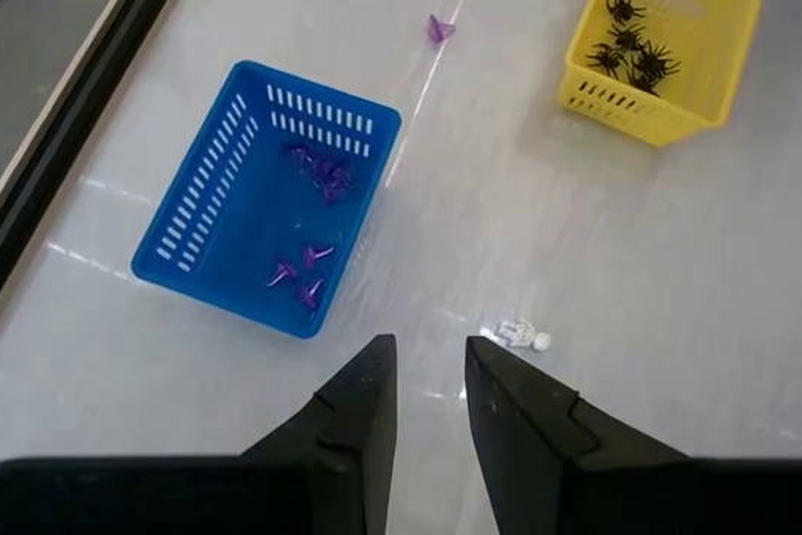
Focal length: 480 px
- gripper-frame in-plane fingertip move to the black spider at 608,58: Right: 165 mm, up: 86 mm.
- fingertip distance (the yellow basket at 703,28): 431 mm.
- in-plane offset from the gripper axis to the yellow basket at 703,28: Right: 245 mm, up: 110 mm.
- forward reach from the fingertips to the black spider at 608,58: 324 mm.
